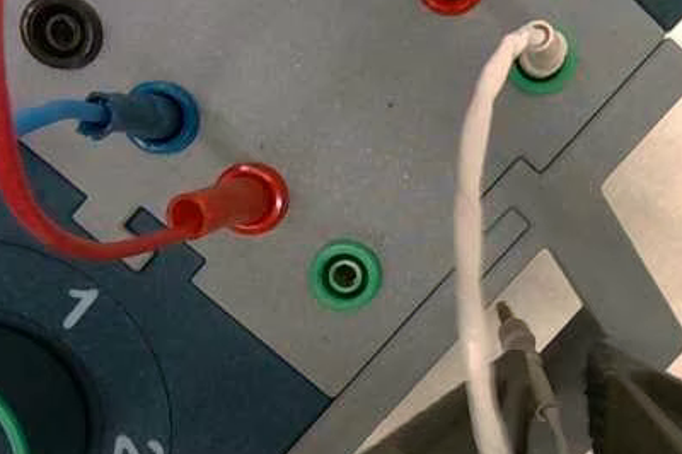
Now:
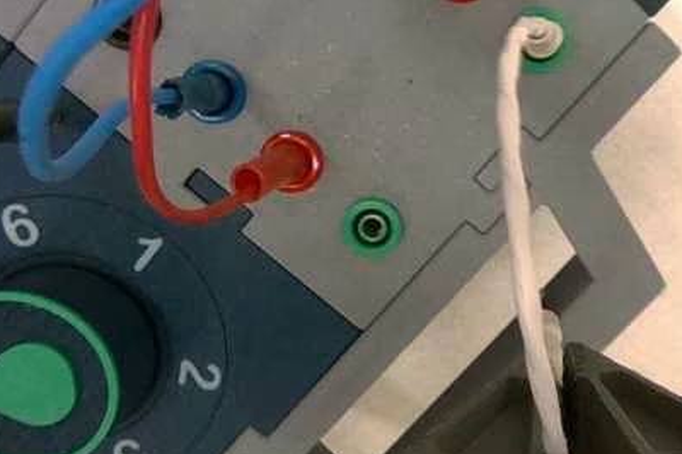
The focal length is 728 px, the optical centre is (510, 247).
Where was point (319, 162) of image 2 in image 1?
[283, 200]
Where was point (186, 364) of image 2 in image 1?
[122, 441]
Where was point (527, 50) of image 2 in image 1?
[525, 62]
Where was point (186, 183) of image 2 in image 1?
[127, 224]
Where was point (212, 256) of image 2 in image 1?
[156, 311]
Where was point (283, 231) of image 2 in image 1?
[240, 280]
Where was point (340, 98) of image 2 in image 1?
[309, 124]
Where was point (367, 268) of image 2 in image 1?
[339, 324]
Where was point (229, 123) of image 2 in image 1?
[178, 153]
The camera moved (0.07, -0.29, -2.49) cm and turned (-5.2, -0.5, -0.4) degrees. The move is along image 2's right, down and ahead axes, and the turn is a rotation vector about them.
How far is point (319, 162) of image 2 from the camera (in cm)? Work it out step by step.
Same point in image 1: (283, 200)
Lens distortion: small
Corrected for the turn = (283, 200) rotated by (5.2, 0.5, 0.4) degrees = (288, 132)
Disparity in x = 288 - 319 = -31 px
Pixels from centre = 288 - 510 = -222 px
Depth = (focal length * move right - pixels from centre * move ahead) / disparity = (728 * 0.07 - (-222) * (-2.49)) / (-31) = (50.96 - 552.78) / (-31) = -501.82 / (-31) = 16.2 cm
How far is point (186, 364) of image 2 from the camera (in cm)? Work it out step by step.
Same point in image 1: (122, 441)
Lens distortion: small
Corrected for the turn = (122, 441) rotated by (5.2, 0.5, 0.4) degrees = (136, 368)
Disparity in x = 136 - 186 = -50 px
Pixels from centre = 136 - 510 = -374 px
Depth = (focal length * move right - pixels from centre * move ahead) / disparity = (728 * 0.07 - (-374) * (-2.49)) / (-50) = (50.96 - 931.26) / (-50) = -880.3 / (-50) = 17.6 cm
